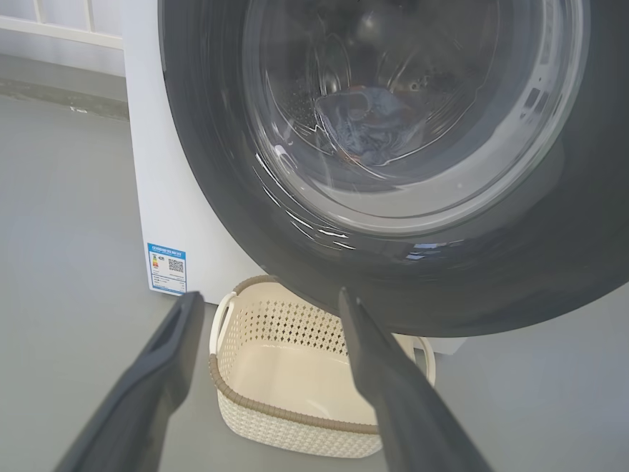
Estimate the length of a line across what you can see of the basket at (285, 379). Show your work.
Actual size ≈ 24.5 cm
Edge pixels: (248, 280), (313, 454)
Apparent size = √((313 − 248)² + (454 − 280)²) = 186 px
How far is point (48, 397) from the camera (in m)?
0.473
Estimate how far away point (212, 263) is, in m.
0.571
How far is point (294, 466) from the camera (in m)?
0.458
